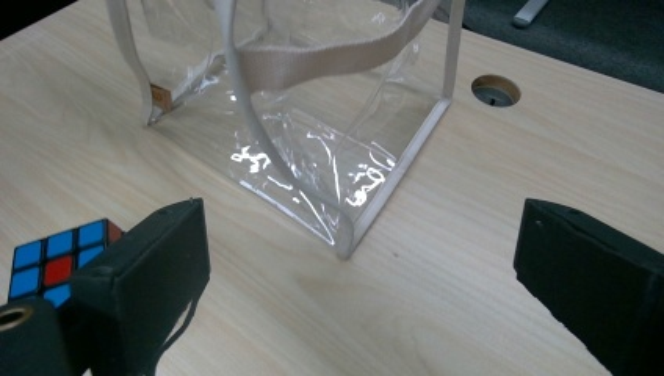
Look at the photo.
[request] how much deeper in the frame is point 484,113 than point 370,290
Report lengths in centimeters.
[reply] 9.0
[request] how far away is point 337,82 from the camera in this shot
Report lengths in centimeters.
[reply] 36.7
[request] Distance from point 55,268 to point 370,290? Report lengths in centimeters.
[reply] 20.1
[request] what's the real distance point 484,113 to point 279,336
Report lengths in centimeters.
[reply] 27.8
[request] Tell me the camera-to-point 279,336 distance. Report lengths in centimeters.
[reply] 23.2
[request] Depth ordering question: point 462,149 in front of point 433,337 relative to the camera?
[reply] No
